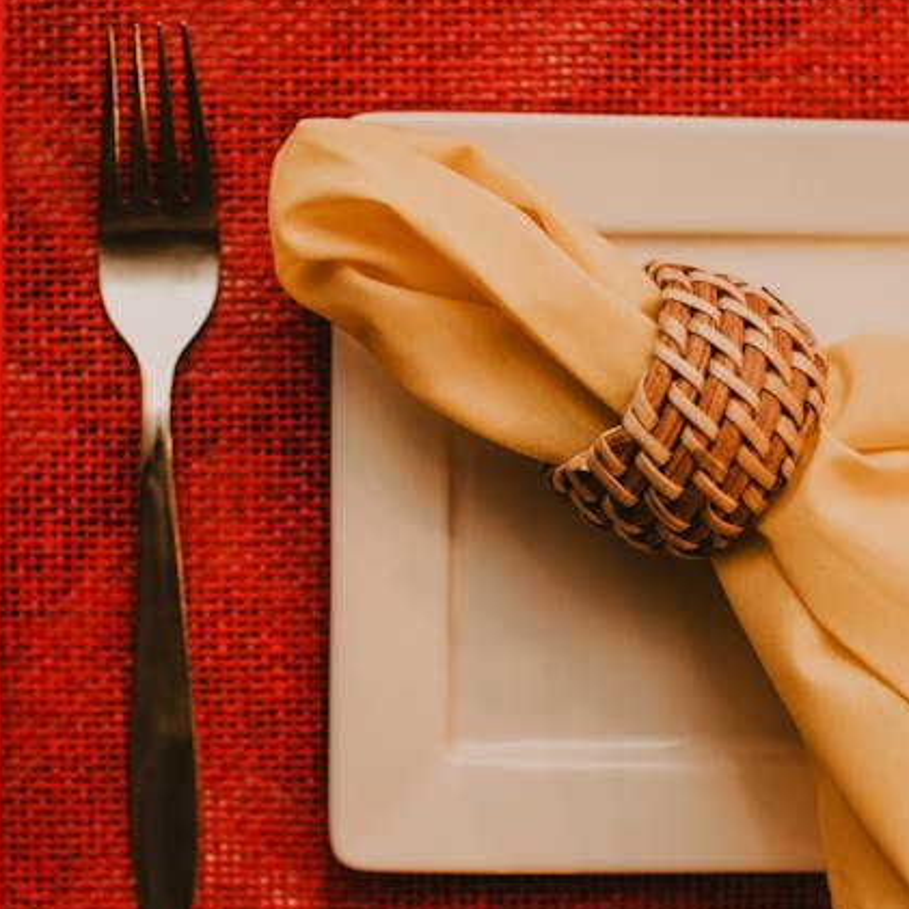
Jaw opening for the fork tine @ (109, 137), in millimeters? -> 3 millimeters
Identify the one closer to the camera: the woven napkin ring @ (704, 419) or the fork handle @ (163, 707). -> the woven napkin ring
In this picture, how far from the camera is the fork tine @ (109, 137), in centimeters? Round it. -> 32 centimeters
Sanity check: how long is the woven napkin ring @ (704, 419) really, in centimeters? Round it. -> 6 centimeters
